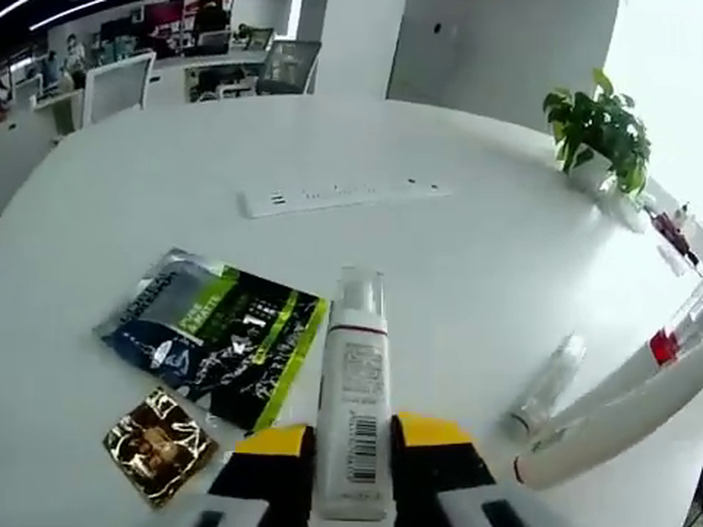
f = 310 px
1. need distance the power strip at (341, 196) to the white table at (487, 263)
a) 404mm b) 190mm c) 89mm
b)
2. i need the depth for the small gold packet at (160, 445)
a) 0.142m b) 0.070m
a)
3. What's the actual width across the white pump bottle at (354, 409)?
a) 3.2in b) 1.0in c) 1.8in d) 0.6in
b)
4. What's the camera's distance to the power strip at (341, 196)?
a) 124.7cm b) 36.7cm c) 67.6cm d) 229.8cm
b)
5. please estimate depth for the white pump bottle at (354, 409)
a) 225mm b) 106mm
b)
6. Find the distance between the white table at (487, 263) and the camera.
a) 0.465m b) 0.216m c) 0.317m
c)
